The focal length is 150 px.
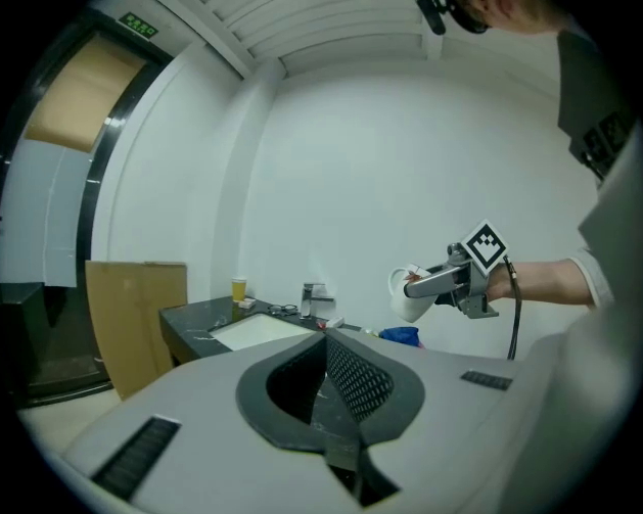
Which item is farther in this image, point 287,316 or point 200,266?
point 200,266

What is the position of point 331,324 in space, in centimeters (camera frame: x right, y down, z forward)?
(4.0, 27.0, 58.4)

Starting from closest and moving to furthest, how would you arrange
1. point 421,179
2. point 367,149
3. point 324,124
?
point 421,179
point 367,149
point 324,124

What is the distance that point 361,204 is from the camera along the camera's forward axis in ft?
2.20

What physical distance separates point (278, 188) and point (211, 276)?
2.067 ft

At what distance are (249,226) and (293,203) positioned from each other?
0.33 metres

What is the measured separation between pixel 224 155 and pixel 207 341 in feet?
3.26

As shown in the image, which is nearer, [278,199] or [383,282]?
[383,282]

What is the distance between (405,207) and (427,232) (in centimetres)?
14.2

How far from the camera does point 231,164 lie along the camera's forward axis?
2.509ft

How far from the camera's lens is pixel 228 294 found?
0.86m

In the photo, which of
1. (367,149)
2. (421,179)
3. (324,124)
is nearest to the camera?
(421,179)

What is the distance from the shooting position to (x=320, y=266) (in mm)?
731

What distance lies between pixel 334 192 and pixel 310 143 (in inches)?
14.77

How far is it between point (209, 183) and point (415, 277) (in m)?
1.14

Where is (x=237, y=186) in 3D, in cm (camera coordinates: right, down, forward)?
(-52.0, -43.7, 84.0)

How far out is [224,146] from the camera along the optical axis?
0.77 m

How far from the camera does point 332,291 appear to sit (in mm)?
706

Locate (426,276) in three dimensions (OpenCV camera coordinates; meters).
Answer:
(0.163, 0.030, 0.210)

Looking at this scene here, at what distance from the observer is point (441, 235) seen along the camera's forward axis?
1.787 feet

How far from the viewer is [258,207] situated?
884 mm

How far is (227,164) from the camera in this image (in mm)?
741
